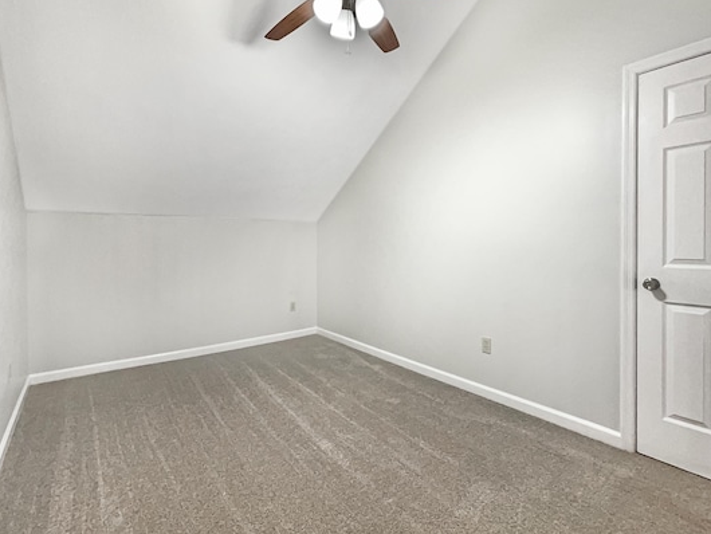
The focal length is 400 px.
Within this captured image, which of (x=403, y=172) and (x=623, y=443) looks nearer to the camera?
(x=623, y=443)

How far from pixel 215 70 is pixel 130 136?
0.83 meters

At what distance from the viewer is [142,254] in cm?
381

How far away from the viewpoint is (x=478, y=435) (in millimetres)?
2277

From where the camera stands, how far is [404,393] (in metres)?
2.94

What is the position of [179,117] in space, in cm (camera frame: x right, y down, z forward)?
(-129, -109, 300)

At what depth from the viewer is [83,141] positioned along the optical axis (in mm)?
2943

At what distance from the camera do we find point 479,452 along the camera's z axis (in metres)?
2.08

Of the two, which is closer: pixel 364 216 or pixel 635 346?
pixel 635 346

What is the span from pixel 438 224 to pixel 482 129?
761 mm

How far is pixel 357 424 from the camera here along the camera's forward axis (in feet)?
7.97

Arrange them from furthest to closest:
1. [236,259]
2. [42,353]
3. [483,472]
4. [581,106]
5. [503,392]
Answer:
1. [236,259]
2. [42,353]
3. [503,392]
4. [581,106]
5. [483,472]

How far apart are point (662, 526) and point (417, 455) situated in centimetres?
102

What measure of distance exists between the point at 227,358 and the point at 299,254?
1551 millimetres

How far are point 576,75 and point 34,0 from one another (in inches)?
115

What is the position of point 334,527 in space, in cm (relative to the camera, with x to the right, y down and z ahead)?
(-8, 101, 150)

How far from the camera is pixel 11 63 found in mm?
2343

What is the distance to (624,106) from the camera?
211 centimetres

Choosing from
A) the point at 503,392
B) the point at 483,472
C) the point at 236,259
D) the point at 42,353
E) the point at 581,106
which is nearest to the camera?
the point at 483,472

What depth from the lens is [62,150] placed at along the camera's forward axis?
2954 millimetres

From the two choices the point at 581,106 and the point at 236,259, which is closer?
the point at 581,106

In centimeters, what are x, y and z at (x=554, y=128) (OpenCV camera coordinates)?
(119, -82, 244)

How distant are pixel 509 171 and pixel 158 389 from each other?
3011 mm
